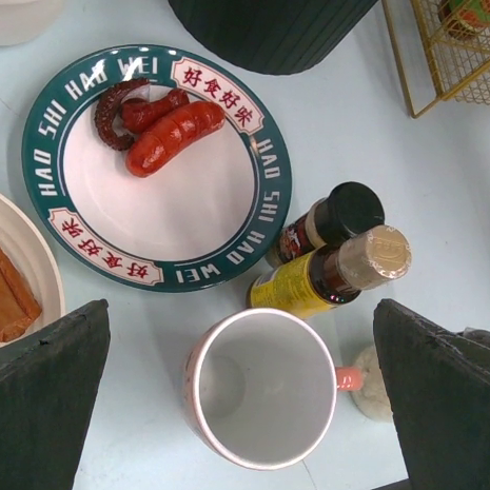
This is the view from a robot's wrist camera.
Would rotating the camera to the right push the yellow-labelled bottle at pixel (x=325, y=278) further from the centre of view?
a. yes
b. no
Answer: b
Rejecting the object shown higher in the frame, which of the pink-handled mug or the yellow-labelled bottle at pixel (x=325, y=278) would be chosen?
a. the yellow-labelled bottle
b. the pink-handled mug
Answer: b
If a spotlight sweeping sideways lit the dark-capped bottle at pixel (x=343, y=215) first and then the pink-handled mug, which way was it moving, right or left?
a. left
b. right
Answer: a
Which side of the dark-capped bottle at pixel (x=343, y=215), left or right in the camera view, faces away from the pink-handled mug?
a. right
b. left
Answer: a
